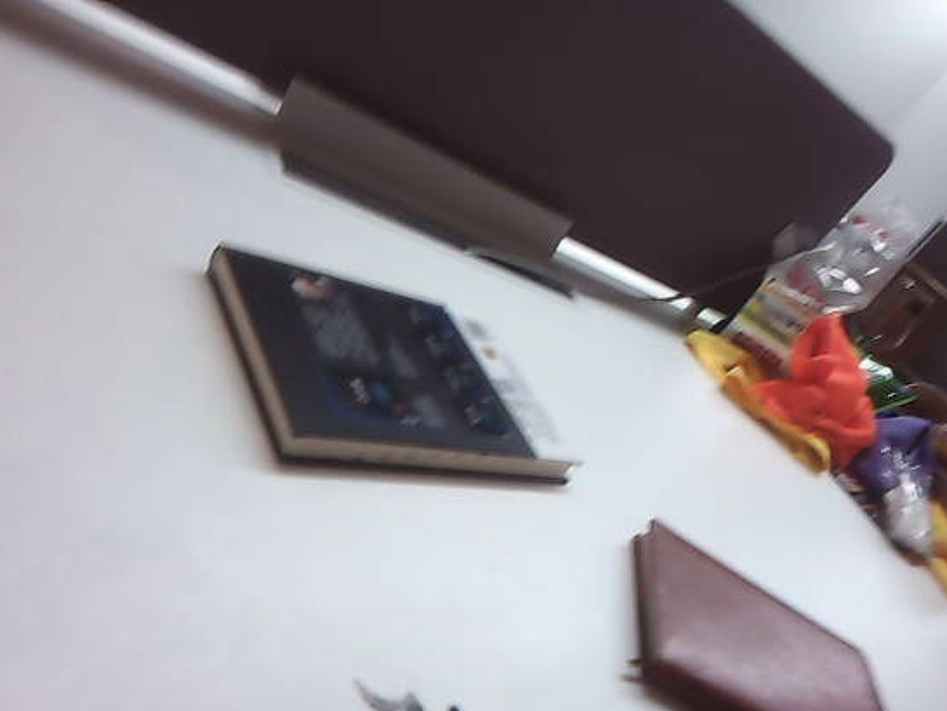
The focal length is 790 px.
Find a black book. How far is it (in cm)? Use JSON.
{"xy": [388, 367], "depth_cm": 53.6}
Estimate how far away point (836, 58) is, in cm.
138.9
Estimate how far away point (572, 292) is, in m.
0.959
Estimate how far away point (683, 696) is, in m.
0.493
